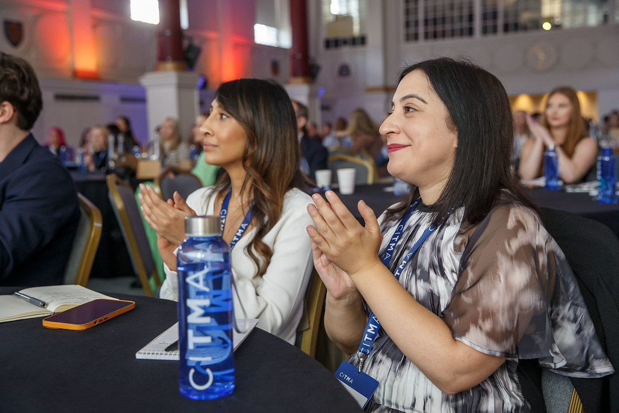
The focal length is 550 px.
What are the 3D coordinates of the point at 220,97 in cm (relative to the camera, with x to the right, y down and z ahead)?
(-28, -34, 172)

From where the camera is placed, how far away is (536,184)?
305cm

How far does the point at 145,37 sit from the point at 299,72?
3605mm

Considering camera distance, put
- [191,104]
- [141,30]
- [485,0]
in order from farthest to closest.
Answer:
[485,0] → [141,30] → [191,104]

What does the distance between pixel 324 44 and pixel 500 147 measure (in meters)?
15.9

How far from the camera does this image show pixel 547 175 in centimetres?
296

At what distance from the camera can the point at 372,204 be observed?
240 cm

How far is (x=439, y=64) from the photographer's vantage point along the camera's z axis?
1.13 meters

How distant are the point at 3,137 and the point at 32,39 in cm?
895

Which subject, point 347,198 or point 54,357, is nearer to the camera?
point 54,357

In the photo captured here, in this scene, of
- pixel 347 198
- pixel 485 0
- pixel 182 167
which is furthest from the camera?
pixel 485 0

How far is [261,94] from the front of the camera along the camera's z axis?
1.71m

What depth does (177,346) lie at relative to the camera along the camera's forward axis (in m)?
0.86

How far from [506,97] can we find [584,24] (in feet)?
47.1

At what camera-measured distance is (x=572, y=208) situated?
2.17 metres

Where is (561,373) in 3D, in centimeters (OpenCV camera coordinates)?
(48, 32, 104)

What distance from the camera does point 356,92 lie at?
52.4 feet

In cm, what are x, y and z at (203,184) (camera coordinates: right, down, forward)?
(-71, -15, 366)

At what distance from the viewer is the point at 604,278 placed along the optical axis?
3.35 feet

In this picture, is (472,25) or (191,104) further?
(472,25)

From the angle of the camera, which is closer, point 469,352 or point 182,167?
point 469,352

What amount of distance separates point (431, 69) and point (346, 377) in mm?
647

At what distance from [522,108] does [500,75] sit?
3.43 ft
